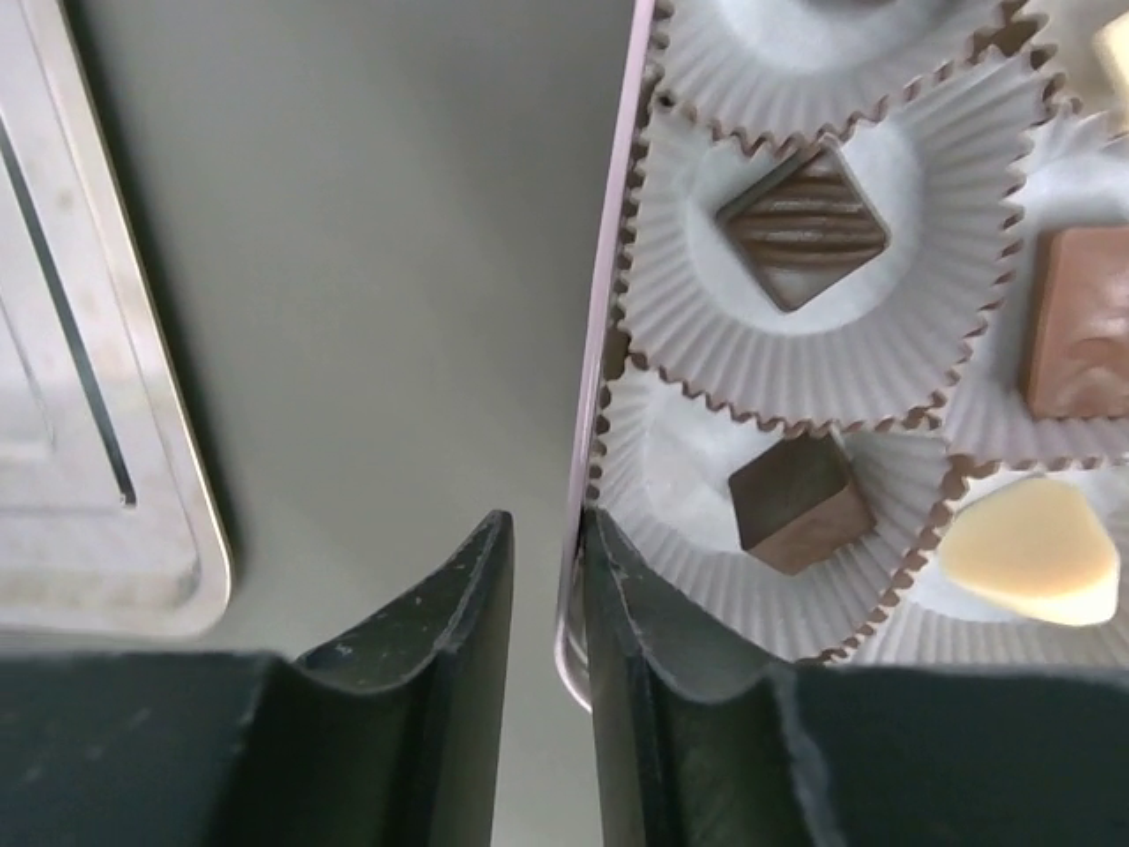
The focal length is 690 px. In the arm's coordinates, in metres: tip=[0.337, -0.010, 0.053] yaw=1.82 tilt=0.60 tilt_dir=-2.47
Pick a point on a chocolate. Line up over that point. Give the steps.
Chocolate: pixel (801, 507)
Spot straight below the gripper: (589, 459)
Error right in the image ≈ 0.053 m
Error up in the image ≈ 0.002 m
Image right, in the arm's axes = (cos(yaw), sin(yaw)) = (cos(1.82), sin(1.82)) = (-0.247, 0.969)
Image up, in the arm's axes = (-sin(yaw), cos(yaw)) = (-0.969, -0.247)
Move = error right × image right + error up × image up = 0.053 × (-0.247, 0.969) + 0.002 × (-0.969, -0.247) = (-0.015, 0.051) m
Goal = tip + move = (0.337, -0.010) + (-0.015, 0.051) = (0.322, 0.041) m
Distance to move = √((-0.015)² + 0.051²) = 0.053 m
Lined up before the move (within 0.02 m)? 0.053 ≥ 0.02, so no
